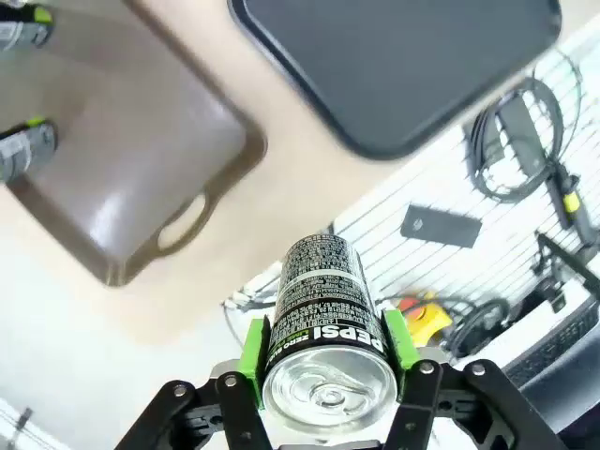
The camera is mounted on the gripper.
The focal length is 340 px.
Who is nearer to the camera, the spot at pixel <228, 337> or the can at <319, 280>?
The can at <319, 280>.
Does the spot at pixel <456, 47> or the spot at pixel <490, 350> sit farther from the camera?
The spot at pixel <490, 350>.
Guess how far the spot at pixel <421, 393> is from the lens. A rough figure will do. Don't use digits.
Four inches.
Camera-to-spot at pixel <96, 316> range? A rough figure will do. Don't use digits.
Eighteen inches.
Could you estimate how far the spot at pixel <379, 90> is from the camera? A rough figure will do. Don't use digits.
Thirteen inches.
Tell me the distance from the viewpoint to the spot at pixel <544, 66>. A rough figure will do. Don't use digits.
Seventeen inches.
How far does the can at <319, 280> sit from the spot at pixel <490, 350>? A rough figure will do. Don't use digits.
Thirty inches.
